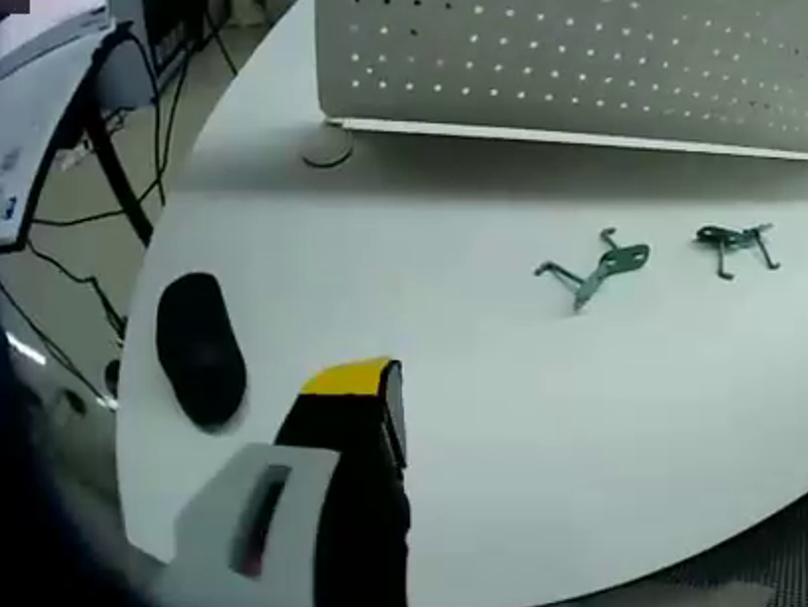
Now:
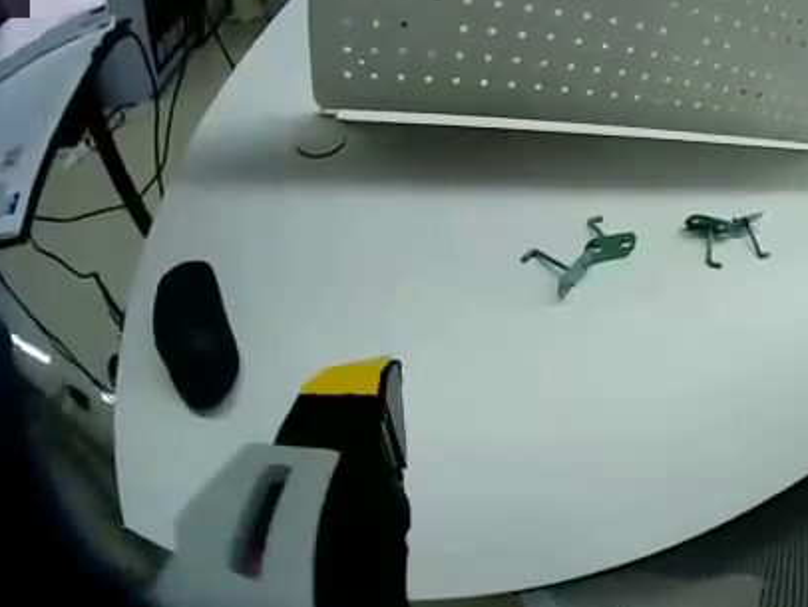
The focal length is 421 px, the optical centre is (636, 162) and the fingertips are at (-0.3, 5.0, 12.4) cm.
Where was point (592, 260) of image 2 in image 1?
[606, 272]
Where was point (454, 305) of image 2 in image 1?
[466, 317]
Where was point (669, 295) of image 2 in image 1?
[680, 307]
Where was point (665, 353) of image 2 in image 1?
[679, 365]
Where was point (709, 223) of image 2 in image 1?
[720, 235]
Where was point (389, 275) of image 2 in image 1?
[399, 287]
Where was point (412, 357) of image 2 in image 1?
[418, 366]
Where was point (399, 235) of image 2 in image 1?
[409, 247]
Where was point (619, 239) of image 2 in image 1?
[633, 251]
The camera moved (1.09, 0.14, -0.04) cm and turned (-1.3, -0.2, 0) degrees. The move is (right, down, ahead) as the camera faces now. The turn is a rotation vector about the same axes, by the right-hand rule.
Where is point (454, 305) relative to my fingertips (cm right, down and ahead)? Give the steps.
In image 1: (466, 317)
Lens distortion: too large to triangulate
Depth by eye ≈ 24.9 cm
Right of the camera ≈ -12.0 cm
Down from the camera ≈ 9.4 cm
From the fingertips = (right, down, depth) - fingertips = (-12.0, 9.4, 24.9) - (-0.3, 5.0, 12.4) = (-11.7, 4.4, 12.5) cm
Between the fingers? no
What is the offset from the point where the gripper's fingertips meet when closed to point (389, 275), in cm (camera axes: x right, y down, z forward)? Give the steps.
In image 1: (399, 287)
Lens distortion: too large to triangulate
Depth by eye ≈ 24.4 cm
Right of the camera ≈ -16.8 cm
Down from the camera ≈ 7.7 cm
From the fingertips = (right, down, depth) - fingertips = (-16.8, 7.7, 24.4) - (-0.3, 5.0, 12.4) = (-16.5, 2.7, 12.0) cm
Between the fingers? no
